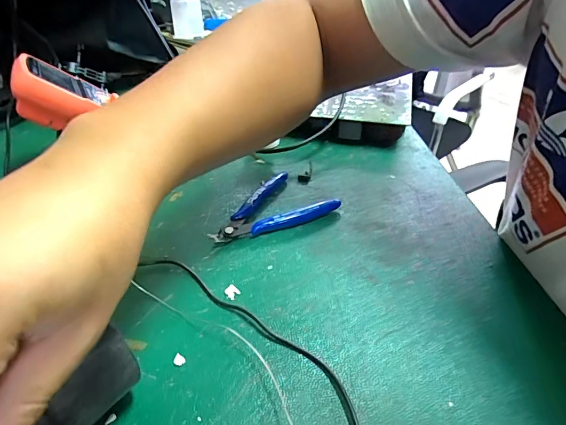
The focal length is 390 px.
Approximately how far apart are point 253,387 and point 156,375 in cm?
6.1

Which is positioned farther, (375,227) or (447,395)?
(375,227)

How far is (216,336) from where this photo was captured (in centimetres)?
26.5

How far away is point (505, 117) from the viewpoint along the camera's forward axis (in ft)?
4.619

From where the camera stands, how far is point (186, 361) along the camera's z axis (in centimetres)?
24.8

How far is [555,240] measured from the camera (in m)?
0.261

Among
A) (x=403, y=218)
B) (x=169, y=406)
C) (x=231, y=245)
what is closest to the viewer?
(x=169, y=406)

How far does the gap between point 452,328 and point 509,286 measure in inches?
2.66

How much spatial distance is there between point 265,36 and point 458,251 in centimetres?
23.2

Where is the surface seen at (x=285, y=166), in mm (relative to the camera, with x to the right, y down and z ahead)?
(3, -53, 450)

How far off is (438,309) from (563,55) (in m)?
0.175

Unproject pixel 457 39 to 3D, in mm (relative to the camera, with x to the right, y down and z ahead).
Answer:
(112, -111, 256)

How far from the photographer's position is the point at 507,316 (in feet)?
0.921

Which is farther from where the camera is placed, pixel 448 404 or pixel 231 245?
pixel 231 245

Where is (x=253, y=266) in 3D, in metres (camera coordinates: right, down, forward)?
(-0.024, 0.044, 0.319)

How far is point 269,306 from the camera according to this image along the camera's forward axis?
0.286 meters

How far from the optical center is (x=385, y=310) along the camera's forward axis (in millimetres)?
285

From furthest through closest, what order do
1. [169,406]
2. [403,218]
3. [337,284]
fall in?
[403,218]
[337,284]
[169,406]

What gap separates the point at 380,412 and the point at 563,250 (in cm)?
15.6

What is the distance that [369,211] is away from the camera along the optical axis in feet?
1.252

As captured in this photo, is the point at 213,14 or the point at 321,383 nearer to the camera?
the point at 321,383

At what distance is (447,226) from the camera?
1.182ft

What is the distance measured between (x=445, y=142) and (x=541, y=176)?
1106 millimetres
